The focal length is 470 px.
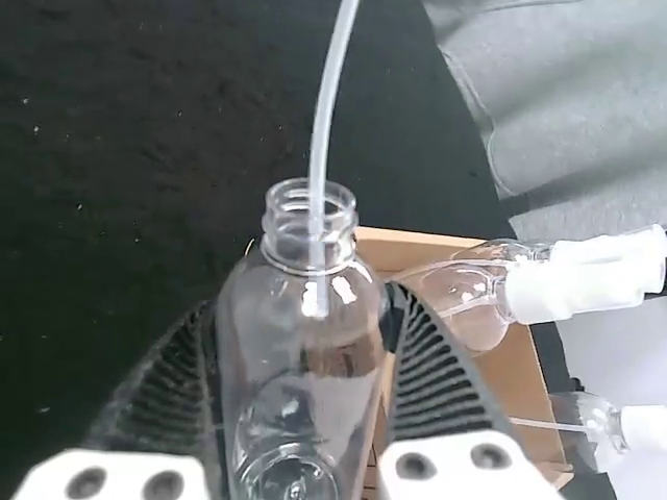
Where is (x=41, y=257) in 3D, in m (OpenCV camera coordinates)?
(-0.109, 0.005, 0.181)

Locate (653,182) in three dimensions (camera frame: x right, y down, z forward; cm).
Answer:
(37.0, -7.0, 53.9)

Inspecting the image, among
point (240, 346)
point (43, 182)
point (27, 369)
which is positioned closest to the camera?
point (240, 346)

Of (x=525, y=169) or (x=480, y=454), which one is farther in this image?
(x=525, y=169)

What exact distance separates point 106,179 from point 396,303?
0.498 ft

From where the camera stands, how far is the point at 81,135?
0.207m

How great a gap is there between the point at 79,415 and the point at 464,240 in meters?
0.219

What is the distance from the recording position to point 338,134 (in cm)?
32.7

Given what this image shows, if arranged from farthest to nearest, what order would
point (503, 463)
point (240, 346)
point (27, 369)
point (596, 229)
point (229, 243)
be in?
1. point (596, 229)
2. point (229, 243)
3. point (27, 369)
4. point (240, 346)
5. point (503, 463)

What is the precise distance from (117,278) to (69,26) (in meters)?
0.122

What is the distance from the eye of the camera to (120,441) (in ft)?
0.261

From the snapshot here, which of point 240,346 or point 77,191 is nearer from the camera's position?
point 240,346

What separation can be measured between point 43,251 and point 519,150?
0.576 m

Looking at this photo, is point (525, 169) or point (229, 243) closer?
point (229, 243)

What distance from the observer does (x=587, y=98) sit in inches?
21.80

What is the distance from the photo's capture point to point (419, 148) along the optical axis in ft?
1.289

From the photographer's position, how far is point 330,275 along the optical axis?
0.095m

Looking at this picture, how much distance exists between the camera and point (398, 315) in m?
0.116

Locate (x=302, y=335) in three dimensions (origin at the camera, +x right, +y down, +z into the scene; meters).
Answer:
(-0.005, 0.019, 0.099)

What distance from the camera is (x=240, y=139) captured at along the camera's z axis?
267mm

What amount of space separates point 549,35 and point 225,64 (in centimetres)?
44.7

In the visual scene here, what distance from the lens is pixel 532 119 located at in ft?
1.958
